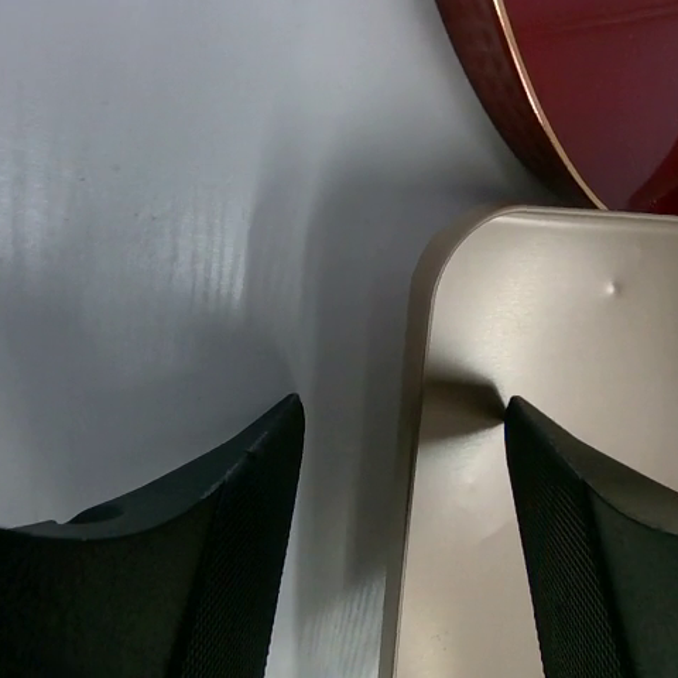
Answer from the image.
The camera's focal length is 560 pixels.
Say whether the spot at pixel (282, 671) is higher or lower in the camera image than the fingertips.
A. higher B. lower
B. lower
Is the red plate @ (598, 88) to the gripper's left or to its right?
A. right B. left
A. right
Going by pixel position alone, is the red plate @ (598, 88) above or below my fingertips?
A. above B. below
A. above
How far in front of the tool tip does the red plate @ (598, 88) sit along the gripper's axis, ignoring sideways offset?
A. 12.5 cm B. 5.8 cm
A. 12.5 cm
